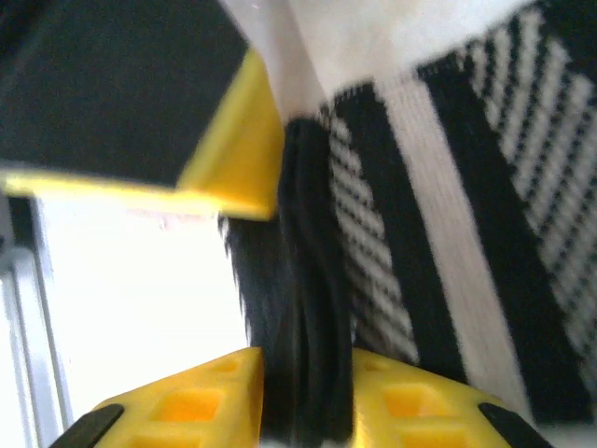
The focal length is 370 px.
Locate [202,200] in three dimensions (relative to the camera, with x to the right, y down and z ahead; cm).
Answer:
(-2.0, -0.6, 7.6)

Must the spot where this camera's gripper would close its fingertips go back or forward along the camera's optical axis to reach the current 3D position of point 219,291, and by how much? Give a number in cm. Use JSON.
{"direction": "forward", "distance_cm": 3.4}

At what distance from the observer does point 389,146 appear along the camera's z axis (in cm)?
9.7

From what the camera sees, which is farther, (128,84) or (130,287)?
(130,287)

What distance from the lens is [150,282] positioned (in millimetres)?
146

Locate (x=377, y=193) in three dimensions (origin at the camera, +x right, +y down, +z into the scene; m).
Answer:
(0.021, -0.009, 0.097)

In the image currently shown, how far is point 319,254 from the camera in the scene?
8.9 cm

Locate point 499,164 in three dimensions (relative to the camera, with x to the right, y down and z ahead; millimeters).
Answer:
(46, -15, 84)

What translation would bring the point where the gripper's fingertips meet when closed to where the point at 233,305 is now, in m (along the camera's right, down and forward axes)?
(-0.022, -0.009, 0.030)

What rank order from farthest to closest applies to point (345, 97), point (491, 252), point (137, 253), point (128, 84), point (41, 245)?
point (41, 245) → point (137, 253) → point (345, 97) → point (491, 252) → point (128, 84)

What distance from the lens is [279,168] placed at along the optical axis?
9.7 cm

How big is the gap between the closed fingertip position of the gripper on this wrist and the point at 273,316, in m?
0.01

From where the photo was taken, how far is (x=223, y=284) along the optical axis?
126mm

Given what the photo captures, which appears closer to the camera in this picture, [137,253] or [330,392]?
[330,392]

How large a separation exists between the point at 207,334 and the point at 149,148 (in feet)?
0.27

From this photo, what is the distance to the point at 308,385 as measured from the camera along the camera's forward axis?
0.08m

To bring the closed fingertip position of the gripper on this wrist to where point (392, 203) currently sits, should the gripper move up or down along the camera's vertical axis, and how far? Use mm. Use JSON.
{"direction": "up", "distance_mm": 42}

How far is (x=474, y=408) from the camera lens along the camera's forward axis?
6.3cm

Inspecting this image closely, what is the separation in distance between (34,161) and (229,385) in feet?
0.17

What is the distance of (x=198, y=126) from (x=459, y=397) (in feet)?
0.23

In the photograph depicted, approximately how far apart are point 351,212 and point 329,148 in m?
0.02

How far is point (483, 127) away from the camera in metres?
0.09

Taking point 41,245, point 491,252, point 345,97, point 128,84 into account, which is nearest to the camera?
point 128,84

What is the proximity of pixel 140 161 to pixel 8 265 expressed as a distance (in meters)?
0.21

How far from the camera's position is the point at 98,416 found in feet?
0.20

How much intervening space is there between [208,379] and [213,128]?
5.0cm

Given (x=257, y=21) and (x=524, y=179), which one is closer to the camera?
(x=524, y=179)
